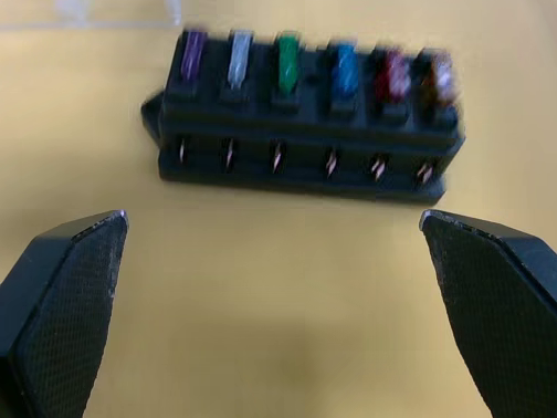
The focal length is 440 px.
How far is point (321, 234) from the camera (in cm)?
13.8
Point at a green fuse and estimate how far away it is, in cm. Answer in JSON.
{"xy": [286, 41], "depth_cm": 13.6}
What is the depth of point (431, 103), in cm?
13.0
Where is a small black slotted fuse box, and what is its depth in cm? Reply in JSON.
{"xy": [336, 118], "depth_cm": 12.9}
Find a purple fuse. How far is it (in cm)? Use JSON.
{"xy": [196, 39], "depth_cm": 13.6}
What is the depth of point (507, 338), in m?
0.071
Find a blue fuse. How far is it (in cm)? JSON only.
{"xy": [346, 74], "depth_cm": 13.0}
